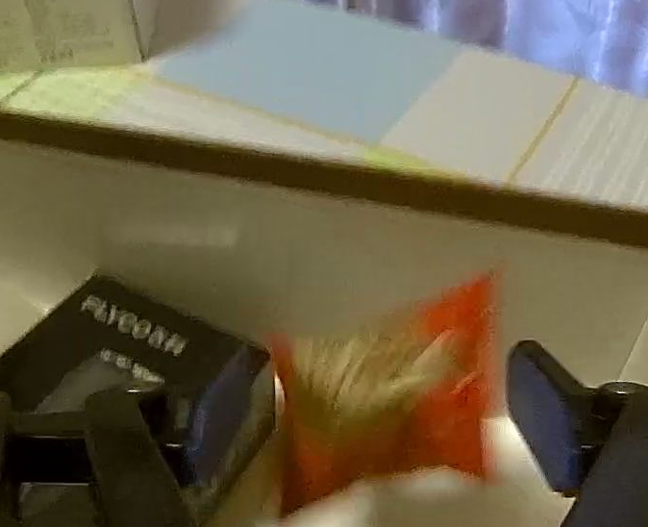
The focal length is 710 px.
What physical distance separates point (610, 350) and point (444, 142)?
0.181 meters

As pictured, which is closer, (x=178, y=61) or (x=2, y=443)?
(x=2, y=443)

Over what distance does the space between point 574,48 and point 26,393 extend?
4.157 feet

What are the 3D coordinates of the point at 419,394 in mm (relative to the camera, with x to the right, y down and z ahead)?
(17, 24, 129)

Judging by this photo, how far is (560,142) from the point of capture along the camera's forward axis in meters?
0.360

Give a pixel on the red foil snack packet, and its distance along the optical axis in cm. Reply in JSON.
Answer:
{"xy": [390, 398], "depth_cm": 12.9}

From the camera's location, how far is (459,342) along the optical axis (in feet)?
0.423

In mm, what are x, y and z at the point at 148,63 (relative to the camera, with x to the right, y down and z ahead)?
(-109, -120, 420)

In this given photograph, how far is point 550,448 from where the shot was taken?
0.325ft

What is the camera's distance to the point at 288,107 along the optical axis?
15.23 inches

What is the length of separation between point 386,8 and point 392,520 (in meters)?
1.267

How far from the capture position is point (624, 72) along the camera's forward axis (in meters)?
1.224

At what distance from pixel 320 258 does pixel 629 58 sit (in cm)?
119.4

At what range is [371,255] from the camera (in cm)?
20.5

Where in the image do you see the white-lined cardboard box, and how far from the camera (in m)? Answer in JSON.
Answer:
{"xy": [226, 210], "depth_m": 0.209}

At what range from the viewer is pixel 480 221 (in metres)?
0.182

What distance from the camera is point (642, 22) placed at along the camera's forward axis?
1.139 m

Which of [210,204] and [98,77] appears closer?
[210,204]

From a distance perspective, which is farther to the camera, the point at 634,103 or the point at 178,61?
the point at 178,61
